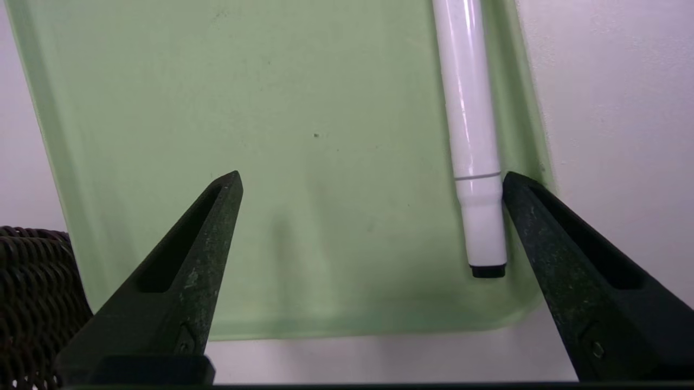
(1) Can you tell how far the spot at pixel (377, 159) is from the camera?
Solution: 14.6 centimeters
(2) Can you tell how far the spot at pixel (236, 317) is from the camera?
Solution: 18.8 centimeters
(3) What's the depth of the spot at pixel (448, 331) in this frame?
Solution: 14.5 centimeters
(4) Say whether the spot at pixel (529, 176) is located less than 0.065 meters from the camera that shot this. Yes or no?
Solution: no
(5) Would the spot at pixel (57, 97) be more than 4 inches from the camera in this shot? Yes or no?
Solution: yes
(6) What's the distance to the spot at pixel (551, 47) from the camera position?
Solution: 11.8 centimeters
